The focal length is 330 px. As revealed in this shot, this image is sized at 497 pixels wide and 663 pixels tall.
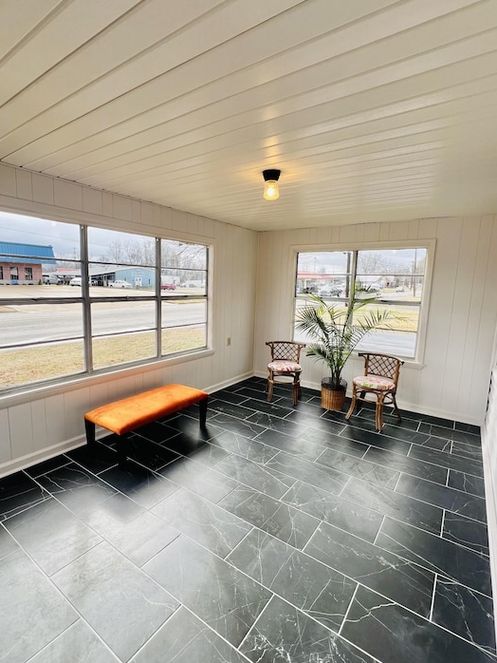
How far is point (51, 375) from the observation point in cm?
279

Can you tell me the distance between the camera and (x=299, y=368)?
14.2 ft

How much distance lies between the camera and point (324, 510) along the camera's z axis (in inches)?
90.8

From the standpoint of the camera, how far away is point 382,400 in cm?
362

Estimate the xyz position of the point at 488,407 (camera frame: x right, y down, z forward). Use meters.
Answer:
(2.44, 0.76, 3.46)

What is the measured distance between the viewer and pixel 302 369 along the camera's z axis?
4.87 m

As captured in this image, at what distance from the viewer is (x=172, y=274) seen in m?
3.83

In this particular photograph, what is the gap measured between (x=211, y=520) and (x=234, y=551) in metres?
0.29

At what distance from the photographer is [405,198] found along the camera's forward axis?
10.1 feet

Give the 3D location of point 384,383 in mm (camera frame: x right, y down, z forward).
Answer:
(1531, 582, 3792)

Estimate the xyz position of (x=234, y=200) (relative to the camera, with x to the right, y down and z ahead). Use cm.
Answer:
(-15, -131, 326)

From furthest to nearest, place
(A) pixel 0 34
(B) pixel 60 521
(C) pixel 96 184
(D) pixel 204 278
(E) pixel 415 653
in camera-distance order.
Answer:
(D) pixel 204 278
(C) pixel 96 184
(B) pixel 60 521
(E) pixel 415 653
(A) pixel 0 34

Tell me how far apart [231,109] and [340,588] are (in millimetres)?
2424

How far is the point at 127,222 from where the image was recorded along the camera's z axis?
3.18 metres

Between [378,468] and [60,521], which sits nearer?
[60,521]

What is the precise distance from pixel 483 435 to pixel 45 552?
3898mm

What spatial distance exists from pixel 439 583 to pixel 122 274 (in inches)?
132

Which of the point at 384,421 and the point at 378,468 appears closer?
the point at 378,468

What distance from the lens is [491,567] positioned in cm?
190

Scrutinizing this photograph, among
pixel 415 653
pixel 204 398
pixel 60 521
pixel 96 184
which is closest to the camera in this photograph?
pixel 415 653

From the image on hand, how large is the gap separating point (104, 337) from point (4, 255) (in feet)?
3.55

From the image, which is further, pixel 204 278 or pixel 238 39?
pixel 204 278

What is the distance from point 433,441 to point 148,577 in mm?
2946
